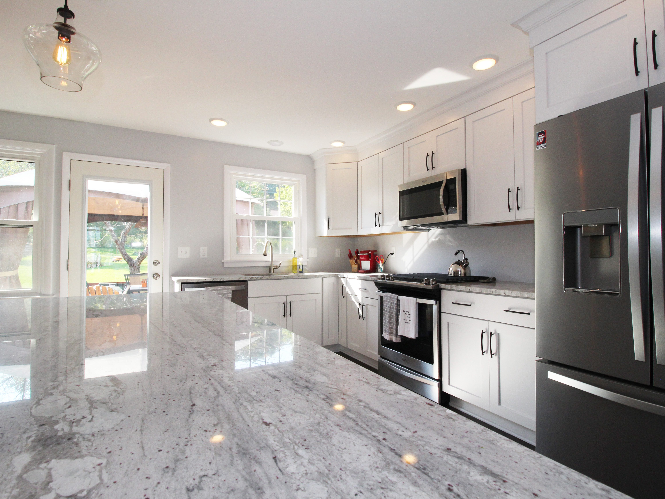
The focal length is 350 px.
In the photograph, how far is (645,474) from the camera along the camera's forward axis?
4.15 feet

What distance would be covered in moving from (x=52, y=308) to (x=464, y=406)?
2.42 metres

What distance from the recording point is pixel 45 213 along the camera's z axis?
2.99m

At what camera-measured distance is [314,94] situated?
103 inches

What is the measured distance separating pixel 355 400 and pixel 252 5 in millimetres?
1894

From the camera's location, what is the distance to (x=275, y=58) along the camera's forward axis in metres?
2.15

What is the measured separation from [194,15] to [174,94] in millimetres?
962

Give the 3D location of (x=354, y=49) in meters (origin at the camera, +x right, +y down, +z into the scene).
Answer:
(0.13, -1.18, 2.05)

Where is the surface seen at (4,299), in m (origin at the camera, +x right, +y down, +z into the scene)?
(-1.53, 0.23, 1.64)

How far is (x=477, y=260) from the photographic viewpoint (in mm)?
2881

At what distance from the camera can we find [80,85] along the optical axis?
1.42 metres

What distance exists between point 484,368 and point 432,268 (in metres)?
1.25

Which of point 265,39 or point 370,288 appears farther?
point 370,288

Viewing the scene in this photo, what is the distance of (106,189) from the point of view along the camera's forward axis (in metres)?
3.24

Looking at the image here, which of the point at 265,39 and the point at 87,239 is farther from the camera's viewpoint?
the point at 87,239

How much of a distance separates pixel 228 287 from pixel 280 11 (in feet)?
7.17

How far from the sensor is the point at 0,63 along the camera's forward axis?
2.18m

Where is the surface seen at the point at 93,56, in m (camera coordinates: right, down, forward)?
(-0.93, -0.75, 1.36)

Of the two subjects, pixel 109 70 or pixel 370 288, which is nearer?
pixel 109 70

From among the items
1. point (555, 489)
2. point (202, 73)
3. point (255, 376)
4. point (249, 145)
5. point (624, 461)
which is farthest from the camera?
point (249, 145)

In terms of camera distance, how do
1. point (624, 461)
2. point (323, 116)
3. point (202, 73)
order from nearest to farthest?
point (624, 461)
point (202, 73)
point (323, 116)

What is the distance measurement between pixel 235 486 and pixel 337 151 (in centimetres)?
385

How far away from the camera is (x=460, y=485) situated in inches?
12.4
